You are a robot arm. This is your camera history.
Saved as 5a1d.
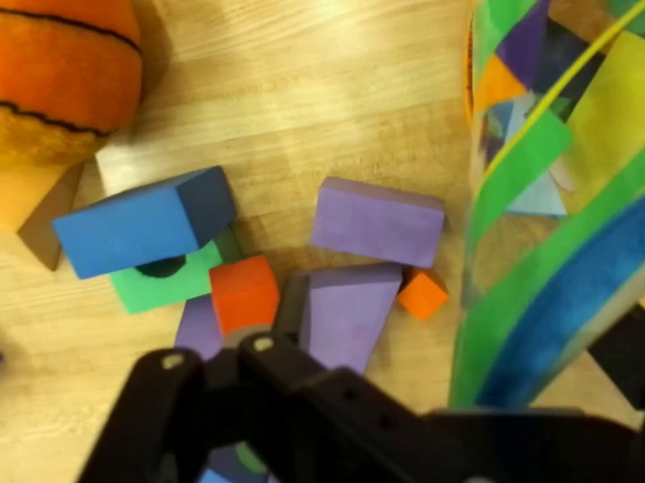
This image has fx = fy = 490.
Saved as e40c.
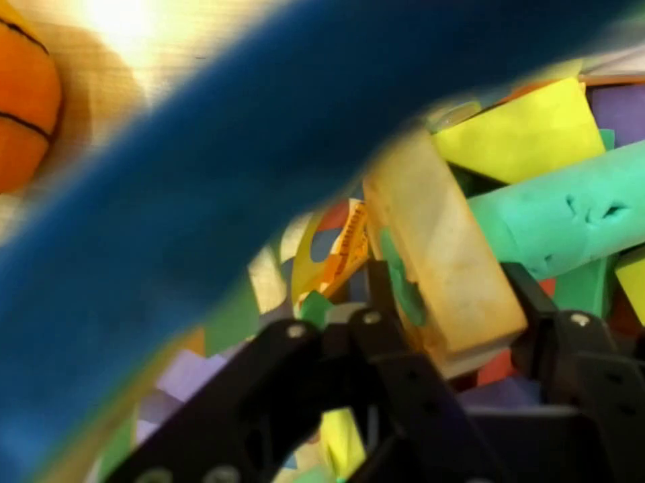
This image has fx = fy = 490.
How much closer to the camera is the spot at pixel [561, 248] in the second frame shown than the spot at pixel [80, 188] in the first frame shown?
18.0 centimeters.
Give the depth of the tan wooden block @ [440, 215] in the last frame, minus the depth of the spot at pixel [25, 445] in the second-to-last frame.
-26.6 centimeters.
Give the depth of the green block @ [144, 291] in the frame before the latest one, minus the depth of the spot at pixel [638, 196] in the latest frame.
16.0 centimeters.
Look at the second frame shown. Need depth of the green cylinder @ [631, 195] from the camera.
16.0 centimeters.
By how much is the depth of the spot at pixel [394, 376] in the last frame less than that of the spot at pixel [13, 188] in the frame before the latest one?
21.8 centimeters.
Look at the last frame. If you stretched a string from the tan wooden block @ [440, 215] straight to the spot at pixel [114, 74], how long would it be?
25.6 centimeters.
